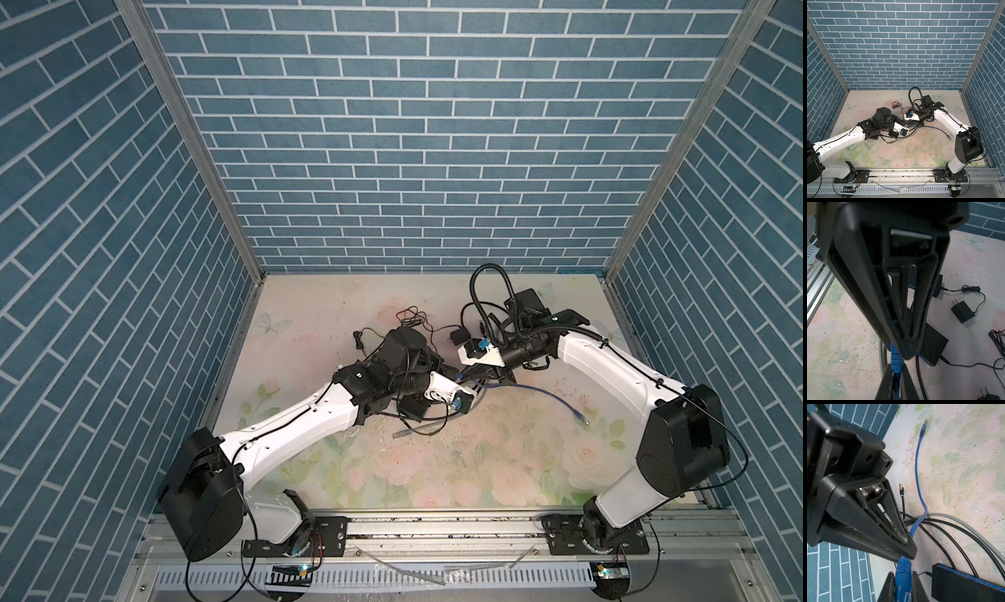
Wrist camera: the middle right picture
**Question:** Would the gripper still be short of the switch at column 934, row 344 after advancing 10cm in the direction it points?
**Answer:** yes

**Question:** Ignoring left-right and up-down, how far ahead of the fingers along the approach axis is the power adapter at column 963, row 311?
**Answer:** 20.2cm

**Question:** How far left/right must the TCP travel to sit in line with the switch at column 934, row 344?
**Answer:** right: 9.2cm

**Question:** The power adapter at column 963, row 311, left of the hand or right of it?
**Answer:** right

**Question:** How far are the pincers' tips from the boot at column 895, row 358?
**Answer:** 1.7cm

